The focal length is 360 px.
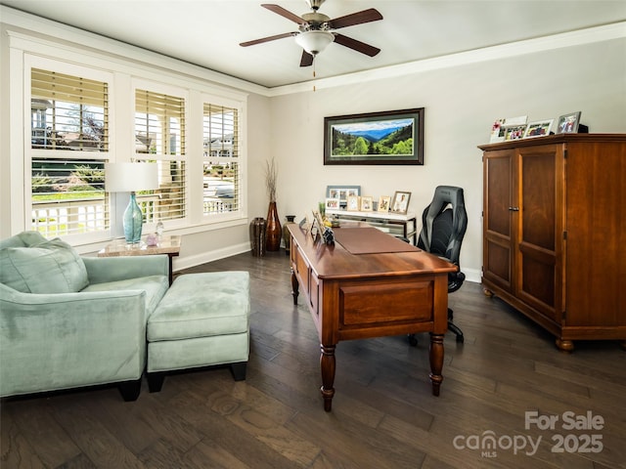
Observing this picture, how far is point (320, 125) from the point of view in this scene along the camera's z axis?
564 centimetres

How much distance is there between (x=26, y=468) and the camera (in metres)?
1.54

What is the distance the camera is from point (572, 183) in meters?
2.61

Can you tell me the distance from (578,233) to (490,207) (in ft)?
3.40

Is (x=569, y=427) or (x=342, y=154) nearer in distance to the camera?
(x=569, y=427)

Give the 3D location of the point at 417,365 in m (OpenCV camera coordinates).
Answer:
(0.70, 0.88, 2.44)

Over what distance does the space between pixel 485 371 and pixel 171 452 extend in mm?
1894

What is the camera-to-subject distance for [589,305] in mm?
2637

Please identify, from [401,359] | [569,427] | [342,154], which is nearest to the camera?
[569,427]

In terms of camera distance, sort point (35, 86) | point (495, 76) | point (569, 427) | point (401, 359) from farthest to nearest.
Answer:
point (495, 76) > point (35, 86) > point (401, 359) > point (569, 427)

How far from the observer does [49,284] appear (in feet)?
6.95

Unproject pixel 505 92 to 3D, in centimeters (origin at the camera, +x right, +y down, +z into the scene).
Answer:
(215, -159, 407)

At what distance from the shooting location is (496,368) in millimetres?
2387

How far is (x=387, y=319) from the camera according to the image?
190 cm

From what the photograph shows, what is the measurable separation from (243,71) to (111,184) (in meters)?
2.71

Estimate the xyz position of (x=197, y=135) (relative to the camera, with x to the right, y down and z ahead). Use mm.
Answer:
(-1587, -1359, 4973)

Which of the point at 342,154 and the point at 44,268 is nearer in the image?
the point at 44,268

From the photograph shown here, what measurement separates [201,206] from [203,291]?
292 cm

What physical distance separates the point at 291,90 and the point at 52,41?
325cm

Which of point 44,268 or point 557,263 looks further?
point 557,263

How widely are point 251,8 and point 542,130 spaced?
9.33ft

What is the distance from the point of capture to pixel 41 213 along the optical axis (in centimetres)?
349

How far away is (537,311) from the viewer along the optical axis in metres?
2.92
